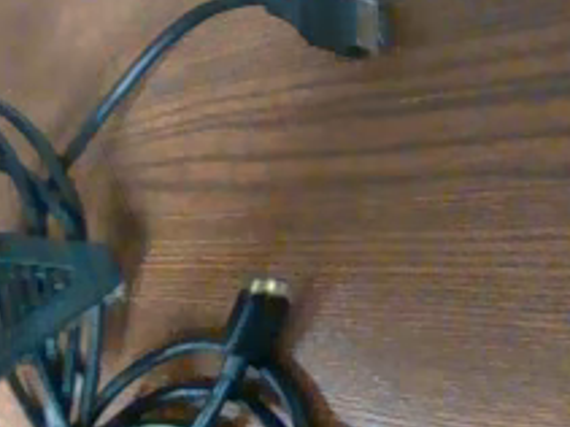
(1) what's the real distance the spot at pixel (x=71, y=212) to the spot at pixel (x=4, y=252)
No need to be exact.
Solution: roughly 3 inches
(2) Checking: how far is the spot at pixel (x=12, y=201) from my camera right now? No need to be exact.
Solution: roughly 16 inches
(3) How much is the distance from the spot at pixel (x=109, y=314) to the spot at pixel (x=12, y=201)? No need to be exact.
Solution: roughly 4 inches
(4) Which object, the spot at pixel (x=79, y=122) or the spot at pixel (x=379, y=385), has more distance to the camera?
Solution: the spot at pixel (x=79, y=122)
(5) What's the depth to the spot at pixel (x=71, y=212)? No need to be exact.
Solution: roughly 14 inches
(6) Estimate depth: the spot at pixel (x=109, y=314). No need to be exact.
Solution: roughly 13 inches
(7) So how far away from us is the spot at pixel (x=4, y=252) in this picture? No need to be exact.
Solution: roughly 11 inches
